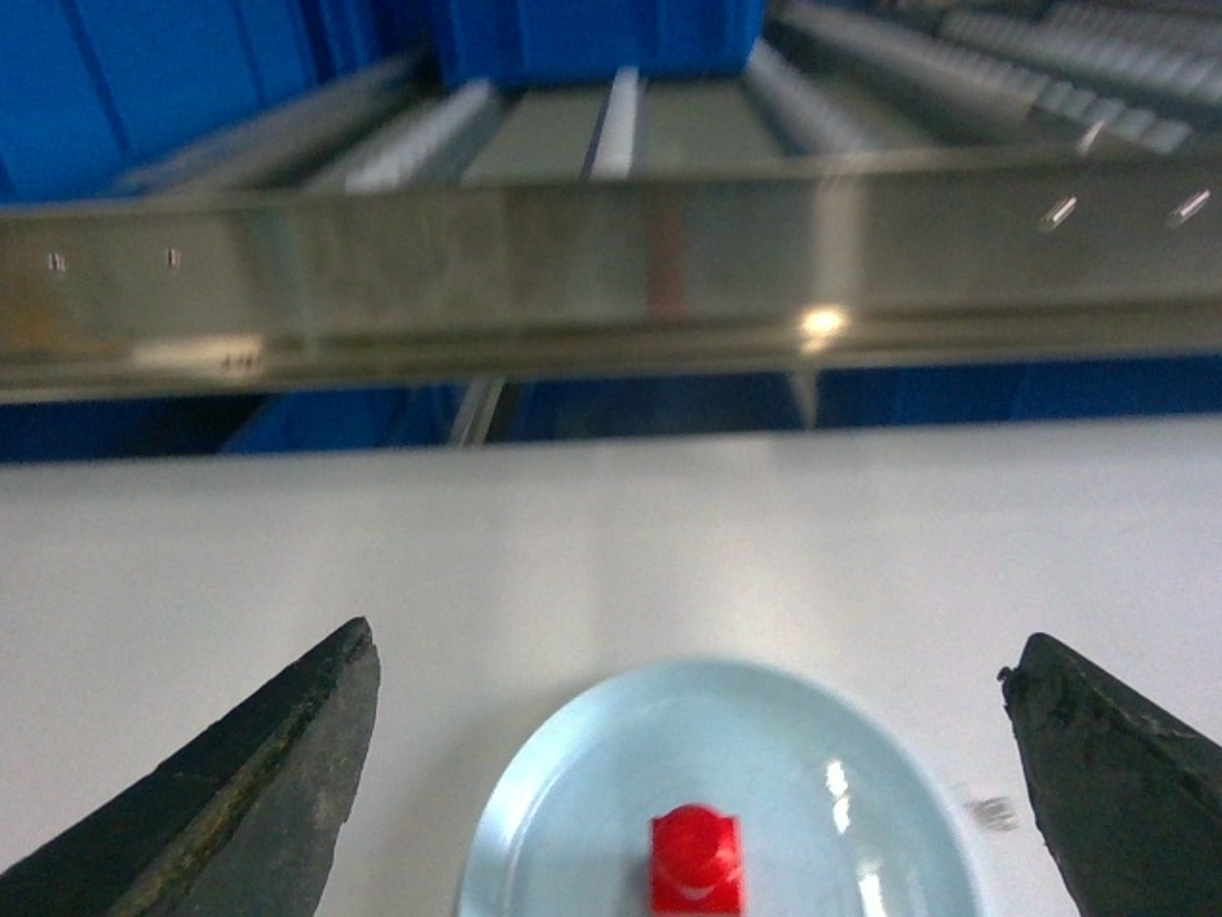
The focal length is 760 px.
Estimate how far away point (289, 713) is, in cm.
7.8
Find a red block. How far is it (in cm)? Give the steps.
Pixel: (695, 858)
Edges: (650, 860), (741, 860)
Apparent span = 741 − 650 = 91 px
Real span ≈ 3.2 cm
Depth = focal length × real span / apparent span = 760 × 3.2 / 91 = 26.7 cm
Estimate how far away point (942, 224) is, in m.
0.364
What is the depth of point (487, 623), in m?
0.391
